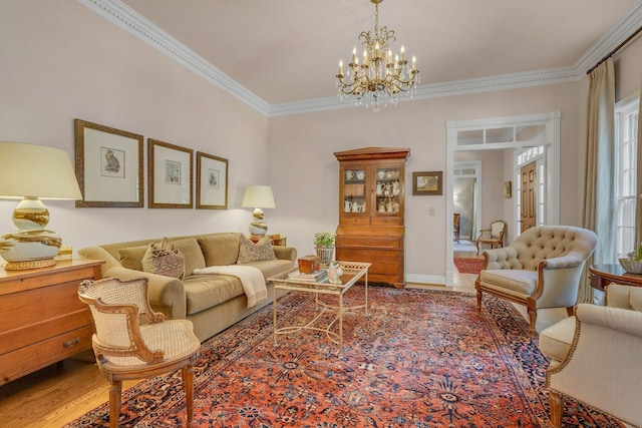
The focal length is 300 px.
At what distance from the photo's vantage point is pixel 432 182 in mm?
4500

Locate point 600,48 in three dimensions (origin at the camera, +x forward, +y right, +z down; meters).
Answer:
(3.37, 3.11, -1.84)

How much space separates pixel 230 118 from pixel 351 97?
6.24 feet

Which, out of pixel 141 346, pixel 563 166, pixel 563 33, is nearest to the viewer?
pixel 141 346

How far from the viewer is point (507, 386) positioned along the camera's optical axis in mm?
1889

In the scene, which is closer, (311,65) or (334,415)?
(334,415)

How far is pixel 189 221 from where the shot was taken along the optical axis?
3.63 meters

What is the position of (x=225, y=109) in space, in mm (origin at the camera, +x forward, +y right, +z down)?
(4223, -1336, -1455)

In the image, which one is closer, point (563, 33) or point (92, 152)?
point (92, 152)

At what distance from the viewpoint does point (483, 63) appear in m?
3.80

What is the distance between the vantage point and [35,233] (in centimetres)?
187

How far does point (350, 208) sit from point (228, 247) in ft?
6.30

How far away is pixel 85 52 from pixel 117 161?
90cm

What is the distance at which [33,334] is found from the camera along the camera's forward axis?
176 cm

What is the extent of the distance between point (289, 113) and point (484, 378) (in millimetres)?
4566

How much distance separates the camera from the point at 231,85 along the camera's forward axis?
4258 mm

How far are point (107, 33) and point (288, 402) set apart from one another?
331cm

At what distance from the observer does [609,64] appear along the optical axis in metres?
3.22

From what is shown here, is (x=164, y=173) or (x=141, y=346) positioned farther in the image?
(x=164, y=173)

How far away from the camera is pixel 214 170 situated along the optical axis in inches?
157

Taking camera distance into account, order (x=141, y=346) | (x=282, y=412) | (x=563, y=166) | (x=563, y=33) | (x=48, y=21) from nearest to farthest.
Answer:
(x=141, y=346), (x=282, y=412), (x=48, y=21), (x=563, y=33), (x=563, y=166)

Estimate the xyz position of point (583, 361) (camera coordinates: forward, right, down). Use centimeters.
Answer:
(139, 120, 68)

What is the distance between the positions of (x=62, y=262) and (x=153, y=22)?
2391 millimetres
